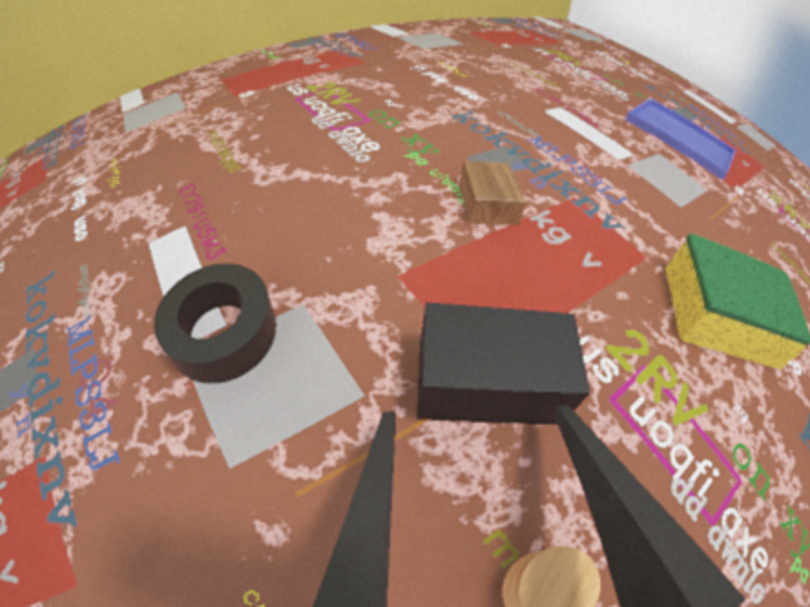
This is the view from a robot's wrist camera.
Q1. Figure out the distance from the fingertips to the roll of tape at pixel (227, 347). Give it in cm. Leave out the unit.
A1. 10.5

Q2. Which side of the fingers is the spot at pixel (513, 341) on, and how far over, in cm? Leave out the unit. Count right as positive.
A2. +1.4

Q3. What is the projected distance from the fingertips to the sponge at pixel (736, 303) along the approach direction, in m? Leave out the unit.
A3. 0.040

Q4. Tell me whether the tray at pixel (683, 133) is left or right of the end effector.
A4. right

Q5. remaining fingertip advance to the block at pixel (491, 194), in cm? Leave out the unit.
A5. 11.2

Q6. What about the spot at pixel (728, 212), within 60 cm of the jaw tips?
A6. Yes

